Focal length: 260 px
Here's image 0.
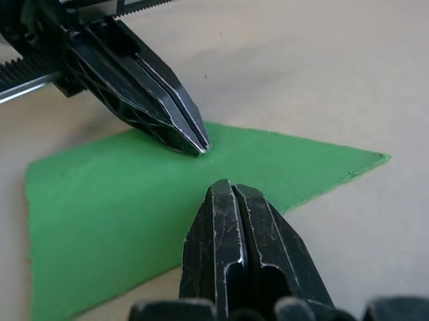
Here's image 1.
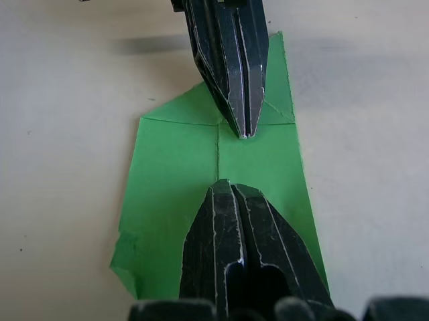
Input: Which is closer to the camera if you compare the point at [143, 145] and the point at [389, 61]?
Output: the point at [143, 145]
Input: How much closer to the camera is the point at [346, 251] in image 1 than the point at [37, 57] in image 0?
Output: 2.9 centimeters
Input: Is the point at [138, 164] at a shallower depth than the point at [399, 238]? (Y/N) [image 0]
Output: N
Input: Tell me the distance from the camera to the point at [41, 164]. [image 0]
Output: approx. 12.7 centimeters
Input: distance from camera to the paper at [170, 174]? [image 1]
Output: approx. 10.9 centimeters
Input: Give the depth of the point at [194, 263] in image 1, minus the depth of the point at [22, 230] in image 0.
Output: -4.2 centimeters
